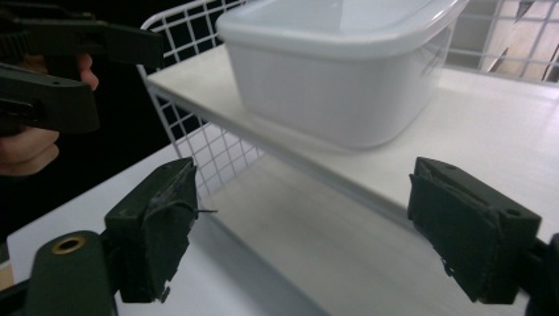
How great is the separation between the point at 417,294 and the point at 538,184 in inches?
7.44

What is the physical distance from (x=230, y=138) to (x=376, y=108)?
418 millimetres

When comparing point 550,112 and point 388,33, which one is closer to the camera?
point 388,33

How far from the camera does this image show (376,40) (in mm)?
117

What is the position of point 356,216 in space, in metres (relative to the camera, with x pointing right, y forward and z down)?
(0.095, 0.352, 0.073)

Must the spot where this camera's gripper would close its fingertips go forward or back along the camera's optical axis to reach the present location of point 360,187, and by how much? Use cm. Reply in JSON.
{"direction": "forward", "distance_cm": 2.9}

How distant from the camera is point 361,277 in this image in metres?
0.295

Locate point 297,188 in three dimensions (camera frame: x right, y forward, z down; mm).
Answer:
(25, 400, 44)

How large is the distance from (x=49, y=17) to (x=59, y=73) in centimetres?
3.8

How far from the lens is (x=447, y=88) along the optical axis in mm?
200

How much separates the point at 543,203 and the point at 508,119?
0.066 m

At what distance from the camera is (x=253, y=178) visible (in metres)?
0.430

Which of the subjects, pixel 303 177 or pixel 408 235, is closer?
pixel 408 235

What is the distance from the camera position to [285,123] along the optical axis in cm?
18.2

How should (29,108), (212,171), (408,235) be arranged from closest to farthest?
(29,108) → (408,235) → (212,171)

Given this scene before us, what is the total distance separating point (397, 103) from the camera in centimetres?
14.2

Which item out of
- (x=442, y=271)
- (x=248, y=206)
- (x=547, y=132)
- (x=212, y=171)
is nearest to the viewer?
(x=547, y=132)

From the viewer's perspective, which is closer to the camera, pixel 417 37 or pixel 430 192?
pixel 430 192

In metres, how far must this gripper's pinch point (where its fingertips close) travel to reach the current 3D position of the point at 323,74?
0.053

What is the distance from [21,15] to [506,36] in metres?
2.056

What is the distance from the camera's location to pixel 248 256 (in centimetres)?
34.8

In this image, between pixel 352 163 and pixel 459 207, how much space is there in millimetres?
82

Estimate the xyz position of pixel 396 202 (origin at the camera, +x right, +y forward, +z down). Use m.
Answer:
(0.054, 0.131, 0.020)

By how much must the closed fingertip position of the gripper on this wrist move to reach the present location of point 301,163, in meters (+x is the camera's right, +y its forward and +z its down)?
(0.004, 0.057, -0.003)

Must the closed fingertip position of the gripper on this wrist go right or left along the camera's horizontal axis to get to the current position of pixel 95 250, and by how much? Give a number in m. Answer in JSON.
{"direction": "left", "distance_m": 0.045}

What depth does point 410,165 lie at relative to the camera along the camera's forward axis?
14.7cm

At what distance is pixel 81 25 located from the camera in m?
0.188
